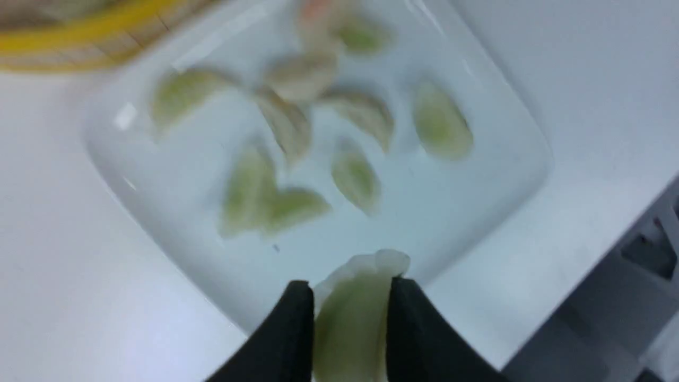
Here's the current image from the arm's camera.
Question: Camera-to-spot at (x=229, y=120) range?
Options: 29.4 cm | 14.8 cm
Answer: 29.4 cm

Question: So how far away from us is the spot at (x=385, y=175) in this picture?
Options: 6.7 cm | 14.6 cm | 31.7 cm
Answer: 31.7 cm

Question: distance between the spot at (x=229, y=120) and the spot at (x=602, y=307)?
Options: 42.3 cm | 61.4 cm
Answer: 42.3 cm

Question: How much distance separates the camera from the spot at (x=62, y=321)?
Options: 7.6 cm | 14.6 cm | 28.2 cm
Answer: 28.2 cm

